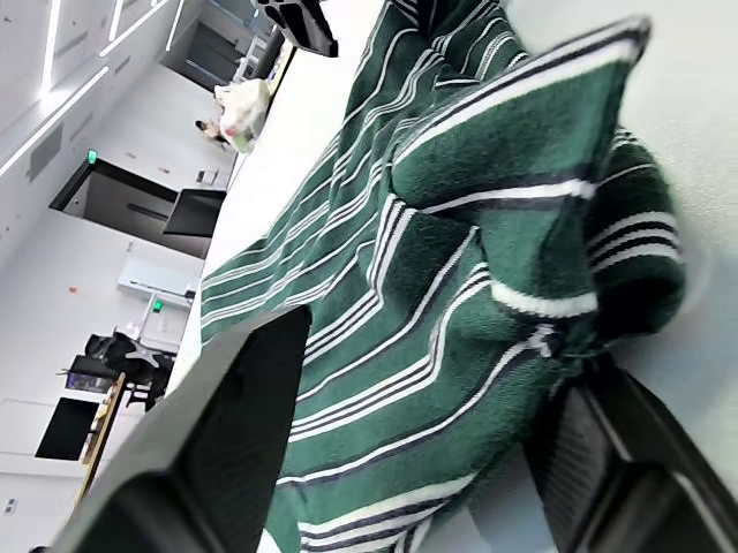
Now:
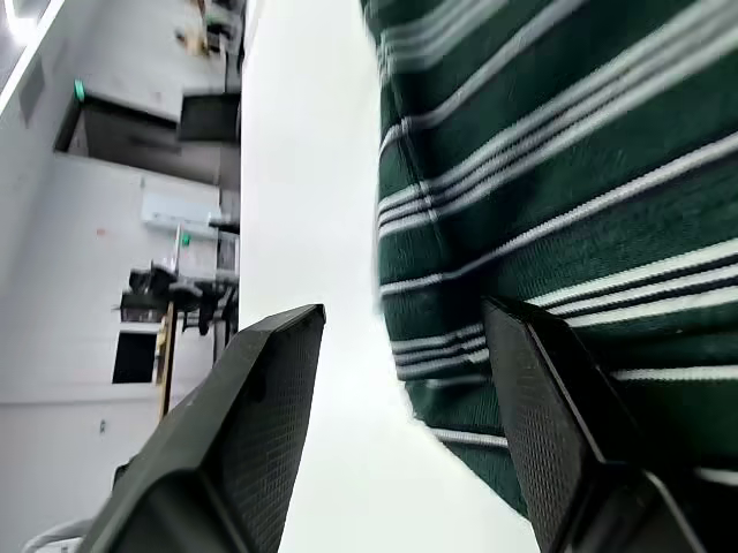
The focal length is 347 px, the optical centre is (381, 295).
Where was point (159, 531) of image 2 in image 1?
on the gripper
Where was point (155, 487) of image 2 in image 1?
on the gripper
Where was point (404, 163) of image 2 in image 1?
moved
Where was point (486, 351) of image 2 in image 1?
hidden
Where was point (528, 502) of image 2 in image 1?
on the gripper
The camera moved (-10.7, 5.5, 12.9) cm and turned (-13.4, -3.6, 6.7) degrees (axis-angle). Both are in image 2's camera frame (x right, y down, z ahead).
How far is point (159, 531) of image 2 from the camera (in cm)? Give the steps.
Same point in image 1: it moves with the camera, so can't triangulate
Estimated depth ~ 5.1 cm
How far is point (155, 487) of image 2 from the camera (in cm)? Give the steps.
Same point in image 1: it moves with the camera, so can't triangulate
Estimated depth ~ 4.9 cm
